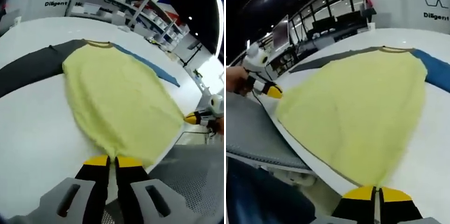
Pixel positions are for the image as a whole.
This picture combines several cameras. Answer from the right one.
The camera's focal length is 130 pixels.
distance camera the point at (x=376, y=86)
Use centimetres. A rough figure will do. The point at (x=376, y=86) sits about 24 centimetres away.
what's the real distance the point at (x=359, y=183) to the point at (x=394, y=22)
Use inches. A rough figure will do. Approximately 108 inches.
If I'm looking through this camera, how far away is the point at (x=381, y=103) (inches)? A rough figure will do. Roughly 8 inches from the viewpoint.
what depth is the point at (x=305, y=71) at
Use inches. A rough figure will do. Estimated at 20 inches.
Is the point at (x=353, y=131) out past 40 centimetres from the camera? no
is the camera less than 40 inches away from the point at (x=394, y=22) no
